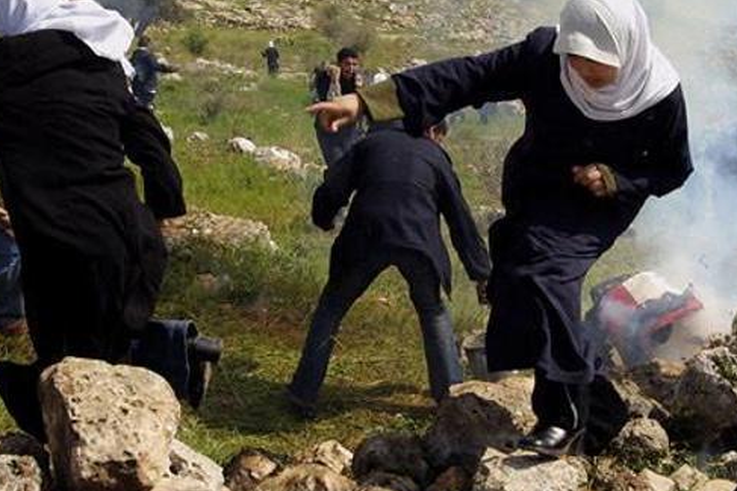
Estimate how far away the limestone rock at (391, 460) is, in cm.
449.4
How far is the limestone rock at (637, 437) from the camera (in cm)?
462.9
